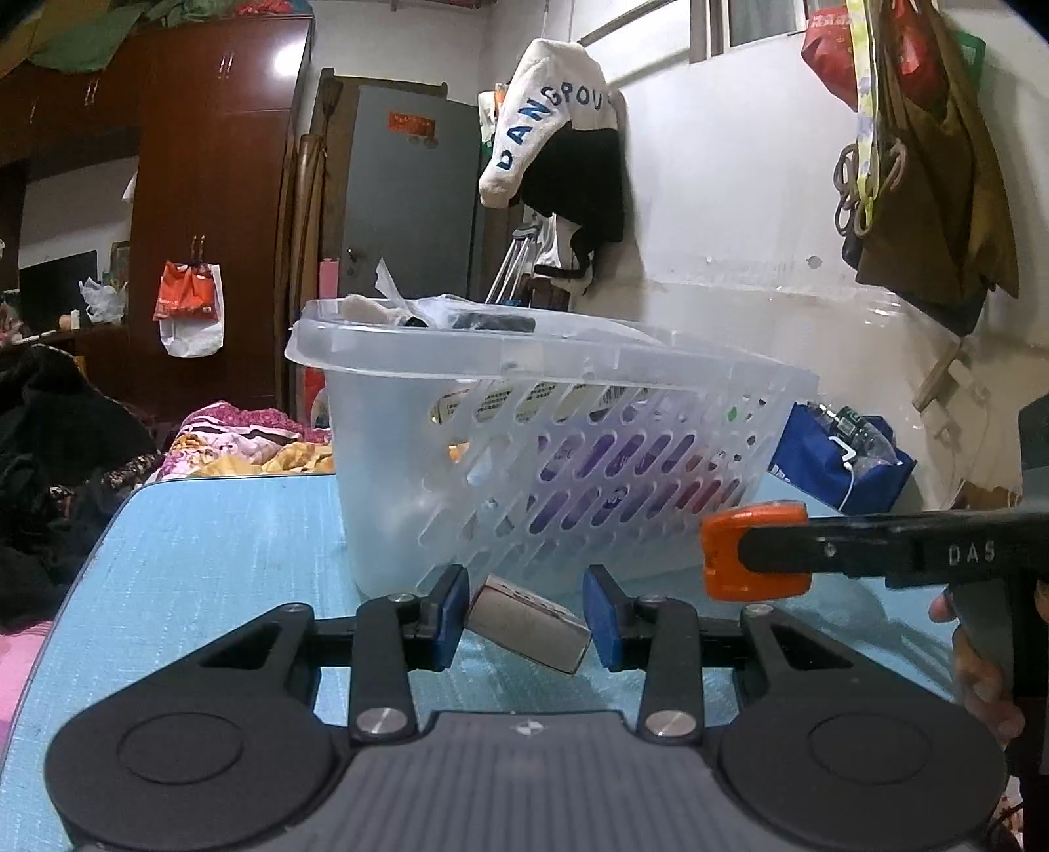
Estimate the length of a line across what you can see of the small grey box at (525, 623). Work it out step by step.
True span ~ 3.6 cm
Edges: (473, 599), (584, 651)
Span in the image = sqrt((584 - 473)**2 + (651 - 599)**2) = 123 px
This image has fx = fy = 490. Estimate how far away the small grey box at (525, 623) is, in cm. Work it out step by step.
Distance from the camera = focal length * true span / span in the image = 490 * 3.6 / 123 = 14.3 cm
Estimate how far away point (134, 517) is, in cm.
24.3
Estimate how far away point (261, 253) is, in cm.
186.6
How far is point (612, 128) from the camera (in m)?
1.269
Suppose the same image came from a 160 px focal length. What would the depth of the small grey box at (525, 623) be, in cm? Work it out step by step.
Distance from the camera = focal length * true span / span in the image = 160 * 3.6 / 123 = 4.7 cm
